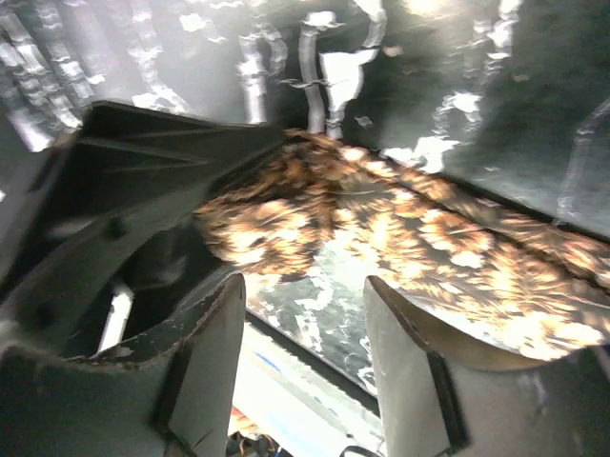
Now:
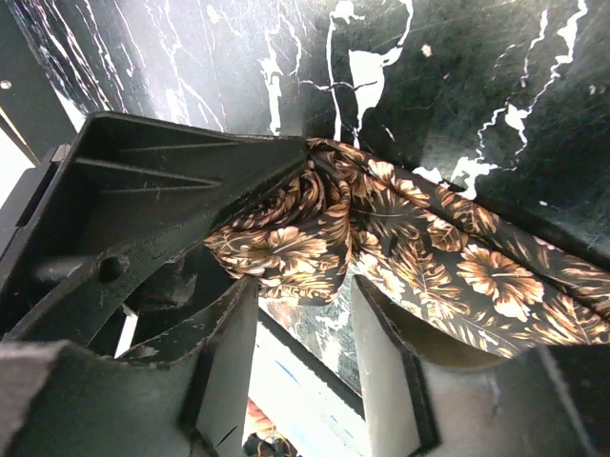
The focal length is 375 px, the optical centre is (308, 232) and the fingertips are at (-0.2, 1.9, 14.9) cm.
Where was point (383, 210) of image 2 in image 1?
[354, 189]
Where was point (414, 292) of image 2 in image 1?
[387, 259]
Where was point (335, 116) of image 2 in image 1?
[307, 112]
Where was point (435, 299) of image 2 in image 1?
[404, 262]
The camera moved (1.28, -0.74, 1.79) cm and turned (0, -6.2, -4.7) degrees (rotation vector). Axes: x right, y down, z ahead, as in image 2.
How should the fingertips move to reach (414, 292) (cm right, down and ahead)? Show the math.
Same point in image 1: (387, 259)
Lens distortion: small
Without the rotation = (387, 259) rotated by (0, 6.2, 4.7) degrees = (428, 268)
Disparity in y = 268 - 292 = -24 px
Pixels from centre = 268 - 232 = 36 px
Depth = (focal length * move down - pixels from centre * move ahead) / disparity = (375 * (-0.74) - 36 * 1.79) / (-24) = (-277.5 - 64.44) / (-24) = -341.94 / (-24) = 14.2 cm
Right of the camera = (x - centre x) * depth / focal length = (414 - 308) * 14.2 / 375 = 4.0 cm
Down from the camera = (y - centre y) * depth / focal length = (292 - 232) * 14.2 / 375 = 2.3 cm
Offset = (right, down, depth) - fingertips = (4.0, 2.3, 14.2) - (-0.2, 1.9, 14.9) = (4.2, 0.4, -0.7) cm
Between the fingers? maybe
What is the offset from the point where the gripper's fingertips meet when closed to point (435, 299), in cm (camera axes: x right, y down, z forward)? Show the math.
Same point in image 1: (404, 262)
Lens distortion: small
Without the rotation = (404, 262) rotated by (0, 6.2, 4.7) degrees = (446, 273)
Disparity in y = 273 - 299 = -26 px
Pixels from centre = 273 - 232 = 41 px
Depth = (focal length * move down - pixels from centre * move ahead) / disparity = (375 * (-0.74) - 41 * 1.79) / (-26) = (-277.5 - 73.39) / (-26) = -350.89 / (-26) = 13.5 cm
Right of the camera = (x - centre x) * depth / focal length = (435 - 308) * 13.5 / 375 = 4.6 cm
Down from the camera = (y - centre y) * depth / focal length = (299 - 232) * 13.5 / 375 = 2.4 cm
Offset = (right, down, depth) - fingertips = (4.6, 2.4, 13.5) - (-0.2, 1.9, 14.9) = (4.8, 0.5, -1.4) cm
Between the fingers? maybe
